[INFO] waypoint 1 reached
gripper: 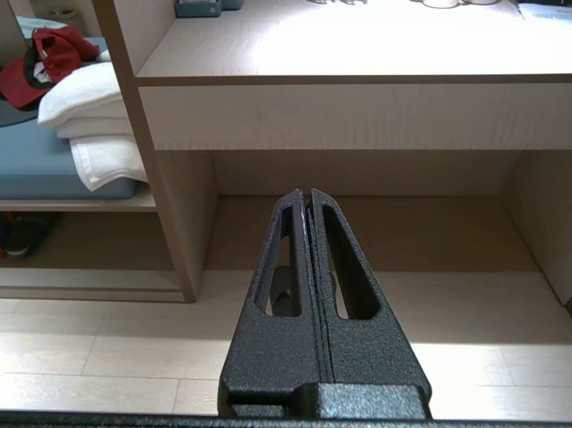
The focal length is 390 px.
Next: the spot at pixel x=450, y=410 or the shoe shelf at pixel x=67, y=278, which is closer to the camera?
Looks like the spot at pixel x=450, y=410.
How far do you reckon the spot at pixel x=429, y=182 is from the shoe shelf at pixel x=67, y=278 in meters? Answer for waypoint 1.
I get 1.35 metres.
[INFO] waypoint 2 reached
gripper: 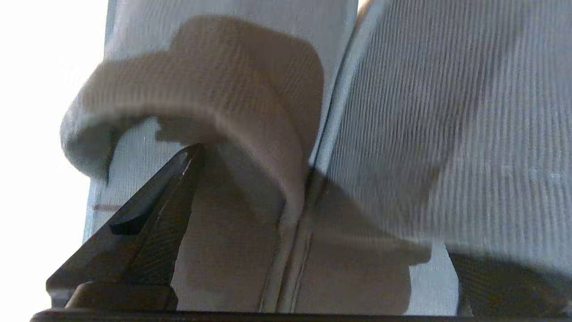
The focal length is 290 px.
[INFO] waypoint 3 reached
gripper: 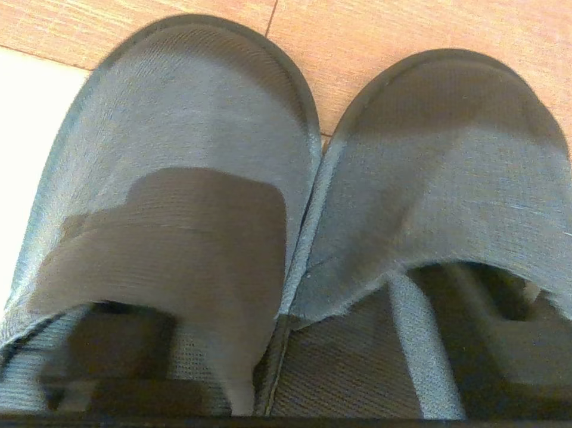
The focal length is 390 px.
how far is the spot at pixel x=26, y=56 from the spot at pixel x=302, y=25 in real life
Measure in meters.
Just about 0.14 metres.
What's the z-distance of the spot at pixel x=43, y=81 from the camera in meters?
It's about 0.18 metres away.
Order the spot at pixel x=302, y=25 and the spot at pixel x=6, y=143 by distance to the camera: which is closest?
Closer: the spot at pixel x=6, y=143
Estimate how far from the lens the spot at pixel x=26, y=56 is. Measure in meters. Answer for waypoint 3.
Approximately 0.19 metres.
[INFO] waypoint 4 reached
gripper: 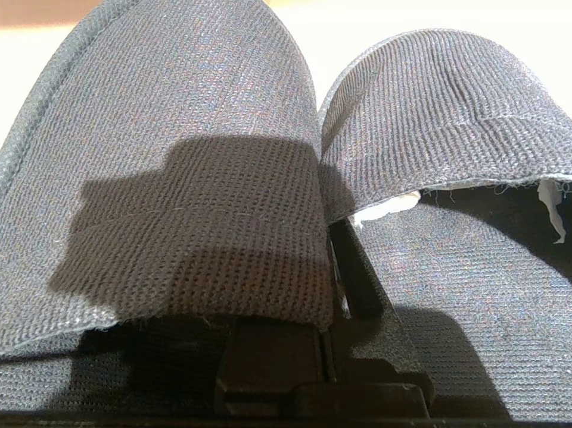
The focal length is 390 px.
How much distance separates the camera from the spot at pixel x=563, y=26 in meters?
Roughly 0.55 metres.
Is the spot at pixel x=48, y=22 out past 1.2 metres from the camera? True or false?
False.
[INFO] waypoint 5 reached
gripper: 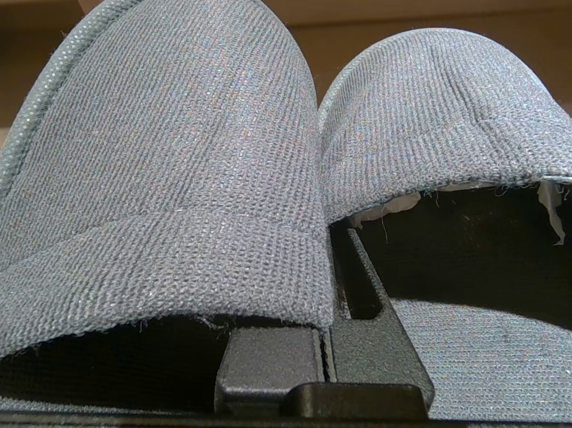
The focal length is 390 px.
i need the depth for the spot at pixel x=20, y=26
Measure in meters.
Roughly 1.12 metres from the viewpoint.
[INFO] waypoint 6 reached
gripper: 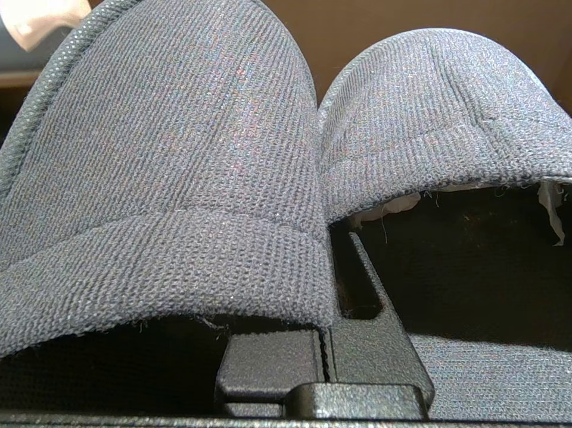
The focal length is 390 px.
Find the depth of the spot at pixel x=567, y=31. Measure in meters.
Looks like 1.17 metres.
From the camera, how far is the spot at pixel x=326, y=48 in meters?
Approximately 1.20 metres.
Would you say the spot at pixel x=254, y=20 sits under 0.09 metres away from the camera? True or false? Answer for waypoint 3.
False.
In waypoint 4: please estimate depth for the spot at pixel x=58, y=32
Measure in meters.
0.56 metres from the camera.
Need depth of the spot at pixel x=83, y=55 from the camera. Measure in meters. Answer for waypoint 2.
Looks like 0.14 metres.
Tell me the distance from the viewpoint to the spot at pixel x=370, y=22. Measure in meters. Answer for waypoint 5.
I'd estimate 1.17 metres.
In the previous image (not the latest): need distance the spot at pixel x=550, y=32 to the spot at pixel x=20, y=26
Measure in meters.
It's about 1.52 metres.
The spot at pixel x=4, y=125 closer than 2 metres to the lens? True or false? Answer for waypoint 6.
True.
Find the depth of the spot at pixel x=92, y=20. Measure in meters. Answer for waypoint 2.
I'd say 0.14 metres.
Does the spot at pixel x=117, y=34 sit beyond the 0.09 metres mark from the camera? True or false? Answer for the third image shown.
True.
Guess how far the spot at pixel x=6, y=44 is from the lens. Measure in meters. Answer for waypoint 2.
It's 0.13 metres away.
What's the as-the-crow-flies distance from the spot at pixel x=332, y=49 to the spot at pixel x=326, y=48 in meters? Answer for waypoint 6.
They're about 0.02 metres apart.
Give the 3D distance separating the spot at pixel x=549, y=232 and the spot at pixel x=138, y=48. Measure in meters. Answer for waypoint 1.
About 1.31 metres.
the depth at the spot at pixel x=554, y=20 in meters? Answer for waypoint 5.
Somewhere near 1.12 metres.
